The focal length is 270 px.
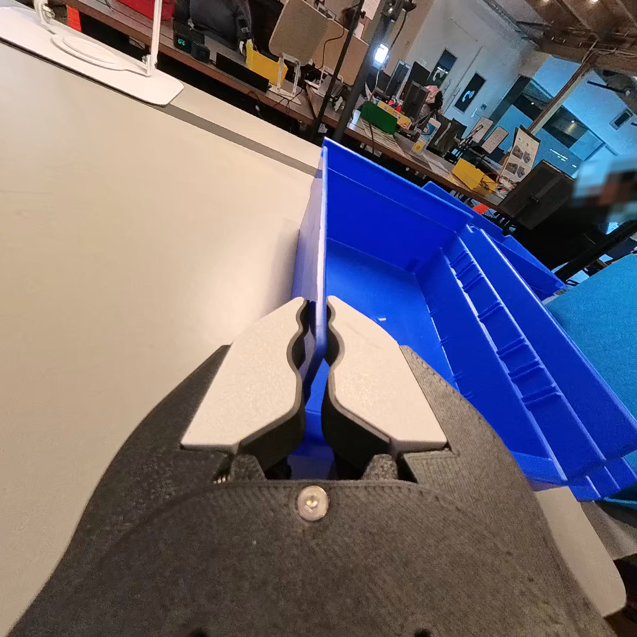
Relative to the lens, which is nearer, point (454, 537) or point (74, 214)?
point (454, 537)

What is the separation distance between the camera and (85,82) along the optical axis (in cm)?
35.2

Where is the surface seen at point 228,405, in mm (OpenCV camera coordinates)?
(-25, 24, 73)

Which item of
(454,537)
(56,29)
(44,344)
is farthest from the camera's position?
(56,29)

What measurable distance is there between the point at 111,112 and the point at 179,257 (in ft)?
0.88

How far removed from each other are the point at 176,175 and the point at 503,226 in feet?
6.54

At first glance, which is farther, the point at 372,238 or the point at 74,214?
the point at 372,238

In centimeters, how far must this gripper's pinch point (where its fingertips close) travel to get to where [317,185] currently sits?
14.8

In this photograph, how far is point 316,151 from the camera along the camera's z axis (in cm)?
59.2

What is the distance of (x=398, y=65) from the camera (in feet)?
9.86

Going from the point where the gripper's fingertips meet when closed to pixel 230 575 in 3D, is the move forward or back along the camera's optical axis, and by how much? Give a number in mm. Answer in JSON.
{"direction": "back", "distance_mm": 103}

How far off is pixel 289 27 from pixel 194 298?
1.79m

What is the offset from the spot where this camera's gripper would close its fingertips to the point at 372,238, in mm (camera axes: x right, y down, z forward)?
(74, -99, 216)

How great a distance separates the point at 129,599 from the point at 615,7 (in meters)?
8.15

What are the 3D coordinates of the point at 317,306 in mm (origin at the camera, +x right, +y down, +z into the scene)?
(0, -5, 122)

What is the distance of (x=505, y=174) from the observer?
7.374ft

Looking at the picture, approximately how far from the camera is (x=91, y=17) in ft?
3.84

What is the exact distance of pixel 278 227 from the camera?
1.075 ft

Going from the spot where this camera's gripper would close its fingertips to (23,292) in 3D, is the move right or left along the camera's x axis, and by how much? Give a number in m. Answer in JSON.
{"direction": "left", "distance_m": 0.178}

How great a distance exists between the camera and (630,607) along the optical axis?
392 millimetres

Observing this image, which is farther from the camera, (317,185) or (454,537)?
(317,185)

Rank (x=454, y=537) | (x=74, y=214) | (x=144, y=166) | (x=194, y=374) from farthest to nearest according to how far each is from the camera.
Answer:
(x=144, y=166) > (x=74, y=214) > (x=194, y=374) > (x=454, y=537)

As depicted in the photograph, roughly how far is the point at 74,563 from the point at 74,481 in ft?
0.35

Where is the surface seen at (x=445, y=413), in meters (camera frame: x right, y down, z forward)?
(0.034, 0.025, 0.071)

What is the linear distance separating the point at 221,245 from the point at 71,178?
5.37 inches

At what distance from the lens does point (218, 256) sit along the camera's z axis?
0.25 meters

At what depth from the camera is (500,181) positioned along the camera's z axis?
2.25m
